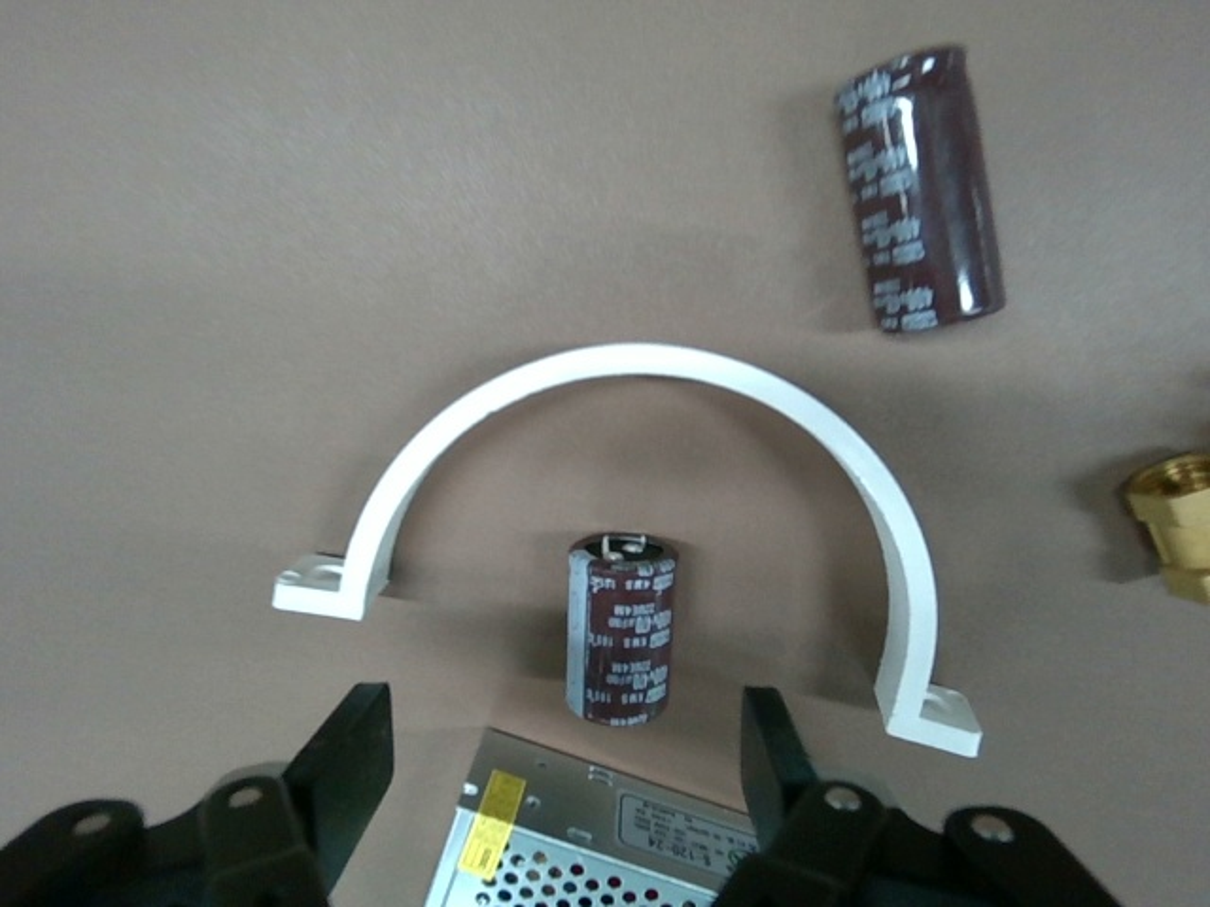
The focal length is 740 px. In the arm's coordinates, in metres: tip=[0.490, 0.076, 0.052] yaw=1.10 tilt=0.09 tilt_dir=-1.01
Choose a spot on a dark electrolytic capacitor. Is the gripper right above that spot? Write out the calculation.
Dark electrolytic capacitor: pixel (624, 630)
Going straight down, the gripper lands at: (578, 671)
Gap right in the image ≈ 0.012 m
Gap up in the image ≈ 0.013 m
Image right, in the arm's axes = (cos(yaw), sin(yaw)) = (cos(1.10), sin(1.10)) = (0.454, 0.891)
Image up, in the arm's axes = (-sin(yaw), cos(yaw)) = (-0.891, 0.454)
Move = gap right · image right + gap up · image up = 0.012 · (0.454, 0.891) + 0.013 · (-0.891, 0.454) = (-0.006, 0.017) m
Goal = tip + move = (0.490, 0.076) + (-0.006, 0.017) = (0.484, 0.093) m
Length of the move = √((-0.006)² + 0.017²) = 0.018 m
Lined up (within 0.02 m)? 0.018 < 0.02, so yes
